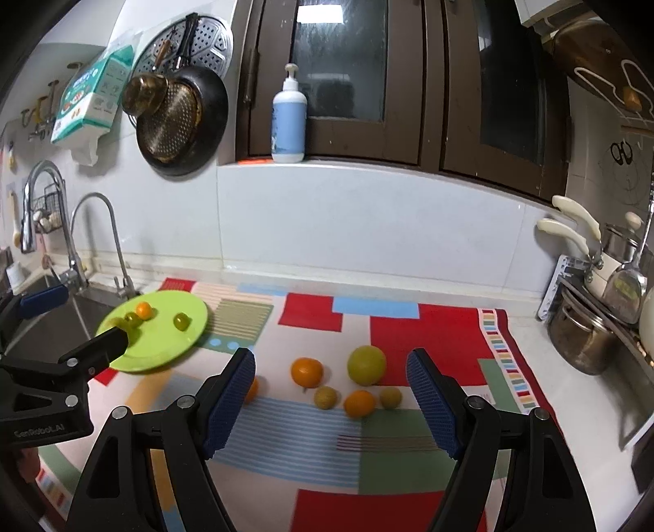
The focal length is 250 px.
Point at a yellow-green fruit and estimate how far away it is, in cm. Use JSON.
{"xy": [366, 362], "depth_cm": 28.5}
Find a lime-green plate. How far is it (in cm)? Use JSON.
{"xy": [157, 344], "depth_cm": 31.5}
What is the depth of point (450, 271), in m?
0.442
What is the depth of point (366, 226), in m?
0.421
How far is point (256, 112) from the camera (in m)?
0.399
